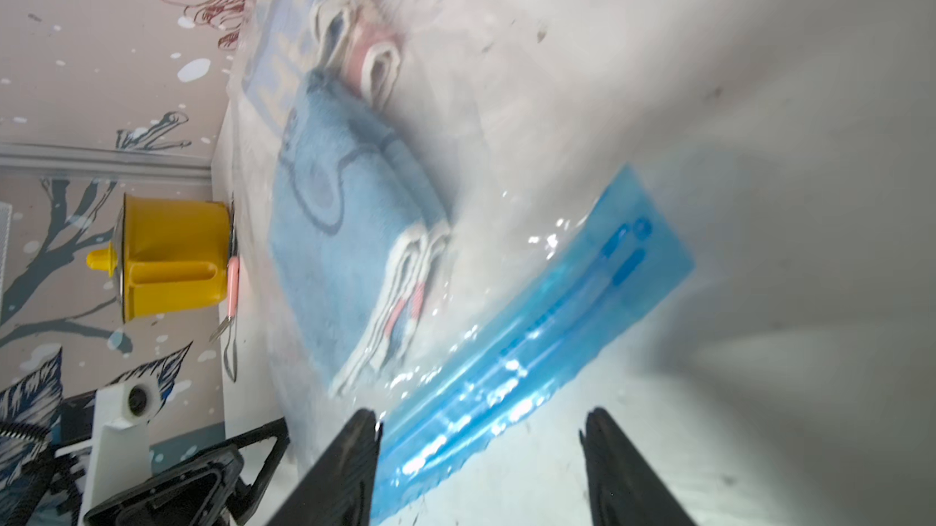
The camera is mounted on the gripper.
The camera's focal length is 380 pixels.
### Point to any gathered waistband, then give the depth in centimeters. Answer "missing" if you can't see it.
missing

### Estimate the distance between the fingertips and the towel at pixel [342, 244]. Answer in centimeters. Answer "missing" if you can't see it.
12.7

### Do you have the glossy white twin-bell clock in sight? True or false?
False

